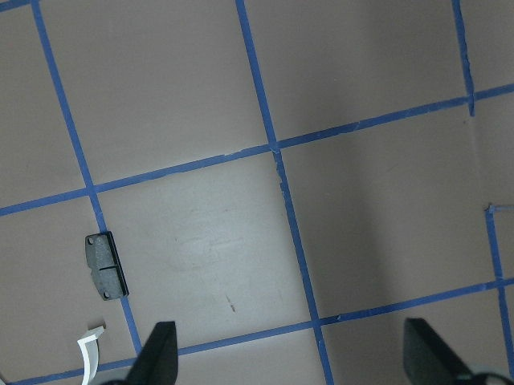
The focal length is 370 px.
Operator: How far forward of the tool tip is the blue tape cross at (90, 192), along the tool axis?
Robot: 31.7 cm
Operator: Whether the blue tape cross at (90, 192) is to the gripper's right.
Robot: No
